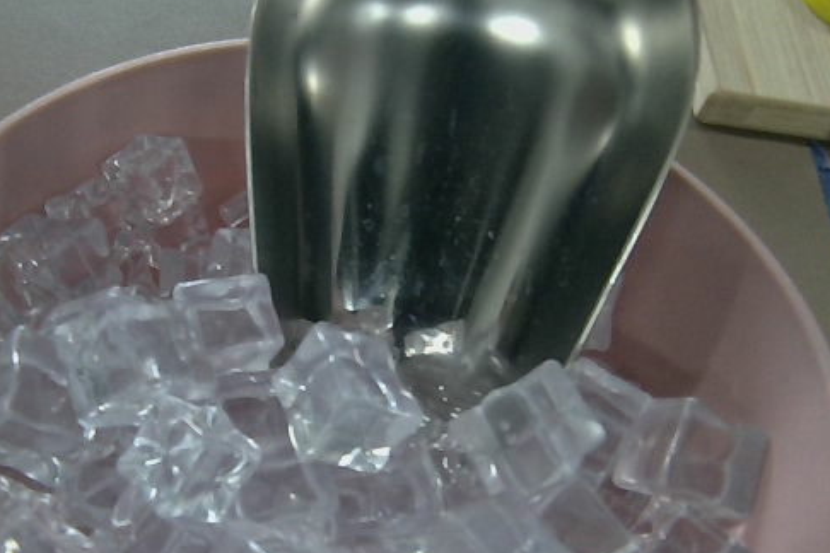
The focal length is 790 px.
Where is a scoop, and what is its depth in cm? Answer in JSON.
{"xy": [470, 94], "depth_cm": 18.7}
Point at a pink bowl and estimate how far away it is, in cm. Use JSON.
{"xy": [718, 328], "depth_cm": 20.7}
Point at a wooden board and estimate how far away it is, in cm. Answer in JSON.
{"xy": [781, 72], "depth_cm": 35.6}
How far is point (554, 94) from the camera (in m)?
0.181
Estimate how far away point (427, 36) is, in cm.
18.2
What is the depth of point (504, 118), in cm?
18.7
